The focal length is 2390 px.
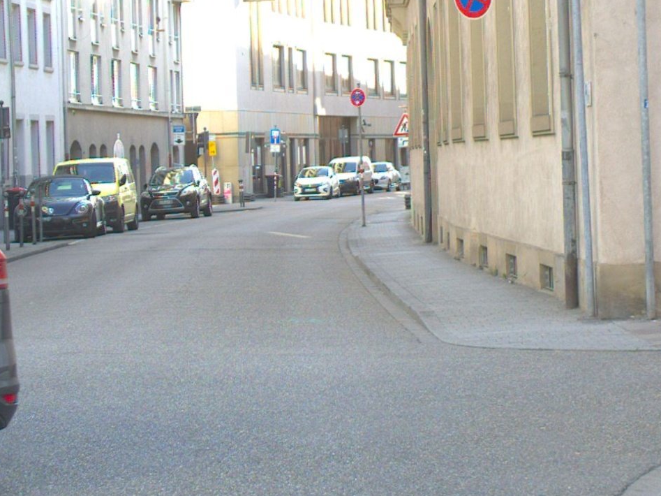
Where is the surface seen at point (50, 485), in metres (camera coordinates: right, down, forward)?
(-1.27, 1.07, 10.86)

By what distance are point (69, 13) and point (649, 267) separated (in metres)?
51.0

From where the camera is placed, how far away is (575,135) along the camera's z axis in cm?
2321

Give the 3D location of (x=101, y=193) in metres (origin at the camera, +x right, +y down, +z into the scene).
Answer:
(-5.23, -1.25, 54.47)

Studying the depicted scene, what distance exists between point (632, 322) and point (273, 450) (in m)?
9.03

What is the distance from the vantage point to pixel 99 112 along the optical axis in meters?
73.5

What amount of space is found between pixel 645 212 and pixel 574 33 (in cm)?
300

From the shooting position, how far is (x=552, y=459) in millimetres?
11603

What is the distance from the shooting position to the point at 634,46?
2035cm

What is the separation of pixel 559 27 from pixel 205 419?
40.1 ft

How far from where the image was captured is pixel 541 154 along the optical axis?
2597cm

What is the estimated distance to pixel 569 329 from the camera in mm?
20076

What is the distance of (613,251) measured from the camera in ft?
67.8

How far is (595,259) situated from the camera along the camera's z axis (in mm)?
21599

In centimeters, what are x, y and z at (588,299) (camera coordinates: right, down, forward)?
(234, 47, 2188)

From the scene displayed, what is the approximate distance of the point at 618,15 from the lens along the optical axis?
66.7 feet

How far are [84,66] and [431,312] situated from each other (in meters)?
49.0
